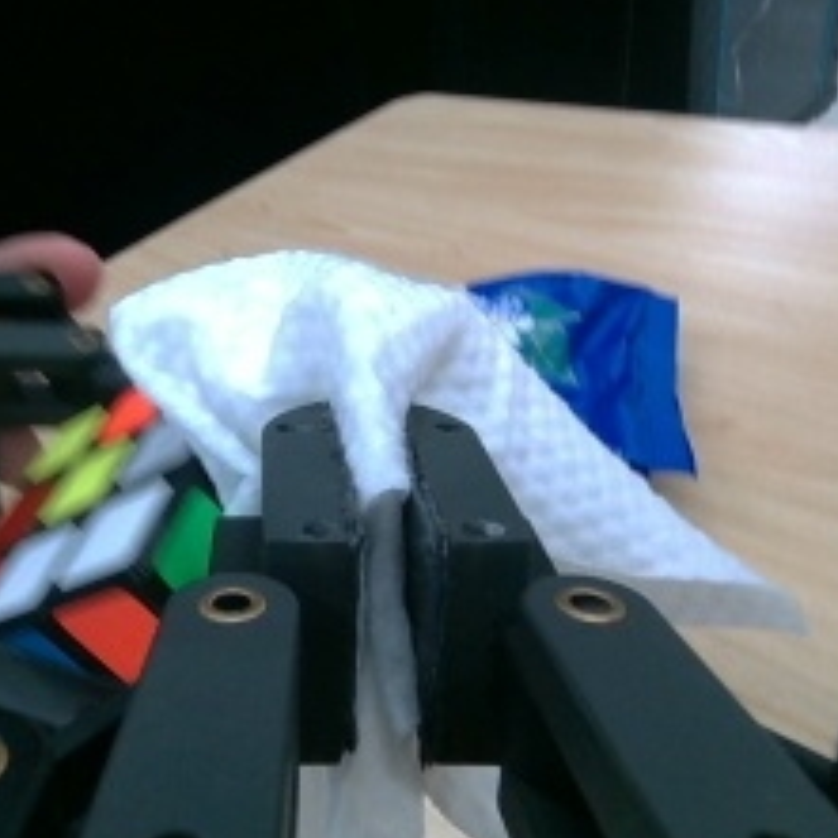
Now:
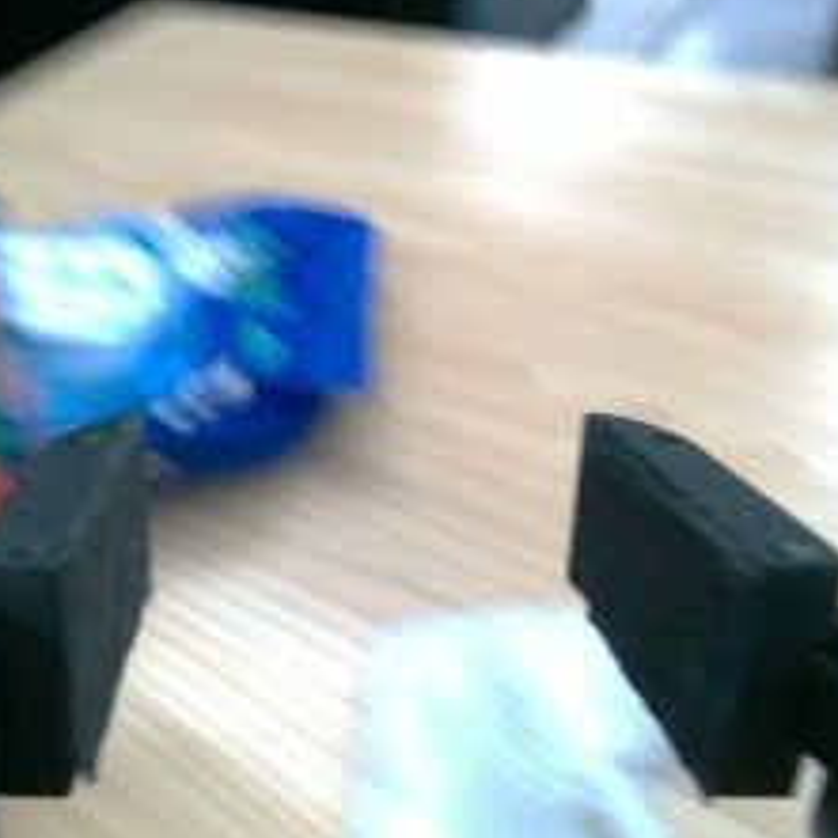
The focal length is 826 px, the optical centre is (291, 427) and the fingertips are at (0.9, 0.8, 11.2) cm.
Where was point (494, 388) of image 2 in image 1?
[811, 475]
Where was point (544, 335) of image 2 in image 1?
out of view
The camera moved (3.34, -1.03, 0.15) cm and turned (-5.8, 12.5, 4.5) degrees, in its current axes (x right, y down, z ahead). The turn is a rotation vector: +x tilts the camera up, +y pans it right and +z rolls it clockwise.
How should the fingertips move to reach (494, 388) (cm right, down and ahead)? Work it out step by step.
Same point in image 1: (811, 475)
Lens distortion: small
Without the rotation = (811, 475) rotated by (5.8, -12.5, -4.5) degrees = (586, 360)
Disparity in x = 586 − 494 = 92 px
Pixels from centre = 586 − 291 = 295 px
Depth = (focal length × move right − pixels from centre × move ahead) / disparity = (826 × 3.34 − 295 × 0.15) / 92 = (2758.84 − 44.25) / 92 = 2714.59 / 92 = 29.5 cm
Right of the camera = (x − centre x) × depth / focal length = (494 − 291) × 29.5 / 826 = 7.2 cm
Down from the camera = (y − centre y) × depth / focal length = (388 − 427) × 29.5 / 826 = -1.4 cm
Offset = (right, down, depth) − fingertips = (7.2, -1.4, 29.5) − (0.9, 0.8, 11.2) = (6.3, -2.2, 18.3) cm
Would the fingertips close on that exact spot? no
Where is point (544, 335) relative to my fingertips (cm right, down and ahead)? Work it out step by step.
Same point in image 1: out of view, so can't triangulate
Estimated depth ≈ 30.2 cm
Right of the camera = (x − centre x) × depth / focal length = (544 − 291) × 30.2 / 826 = 9.3 cm
Down from the camera = (y − centre y) × depth / focal length = (335 − 427) × 30.2 / 826 = -3.4 cm
Offset = (right, down, depth) − fingertips = (9.3, -3.4, 30.2) − (0.9, 0.8, 11.2) = (8.4, -4.2, 19.0) cm
Would the fingertips close on that exact spot? no
